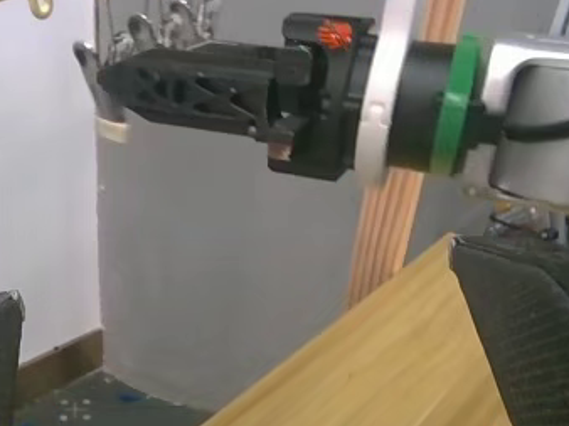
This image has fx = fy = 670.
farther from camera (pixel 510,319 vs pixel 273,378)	pixel 273,378
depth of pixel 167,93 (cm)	24.9
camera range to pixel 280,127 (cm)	24.6
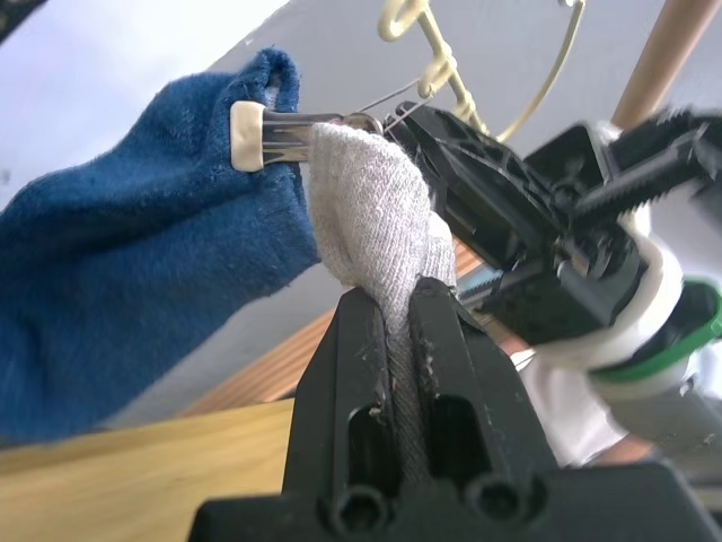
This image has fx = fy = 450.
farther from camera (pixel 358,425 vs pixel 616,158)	pixel 616,158
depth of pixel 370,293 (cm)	8.6
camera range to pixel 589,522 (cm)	4.4
